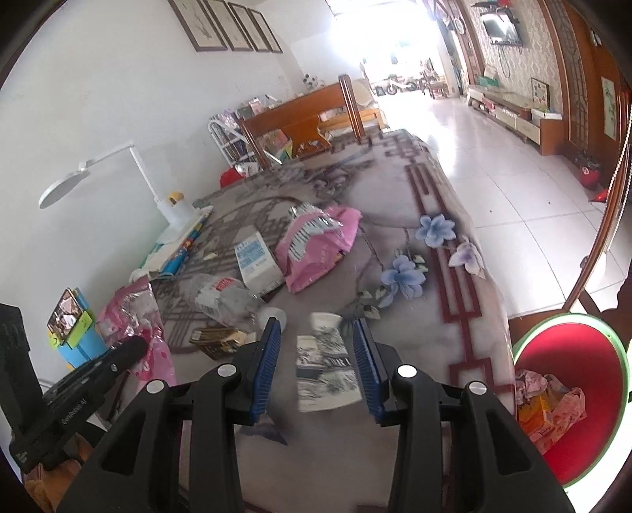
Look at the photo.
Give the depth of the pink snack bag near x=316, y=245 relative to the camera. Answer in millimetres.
288
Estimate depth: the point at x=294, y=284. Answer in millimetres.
310
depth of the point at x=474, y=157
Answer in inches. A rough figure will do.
65
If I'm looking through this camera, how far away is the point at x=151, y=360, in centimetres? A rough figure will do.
15
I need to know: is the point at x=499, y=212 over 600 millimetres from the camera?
yes
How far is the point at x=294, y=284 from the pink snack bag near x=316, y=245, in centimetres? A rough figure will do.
6
